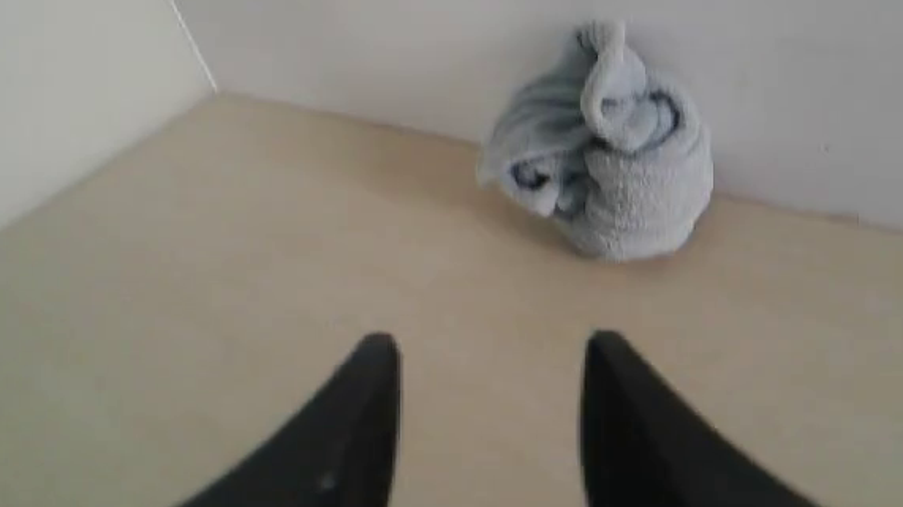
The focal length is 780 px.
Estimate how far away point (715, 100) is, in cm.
59.1
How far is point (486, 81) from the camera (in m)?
0.729
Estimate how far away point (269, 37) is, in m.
0.890
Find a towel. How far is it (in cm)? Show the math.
Location: (600, 146)
Edges: (525, 85), (704, 207)
Apparent size = √((704 - 525)² + (207 - 85)²) = 217 px
True size ≈ 16.4 cm
Depth = focal length · true size / apparent size = 780 · 16.4 / 217 = 58.9 cm
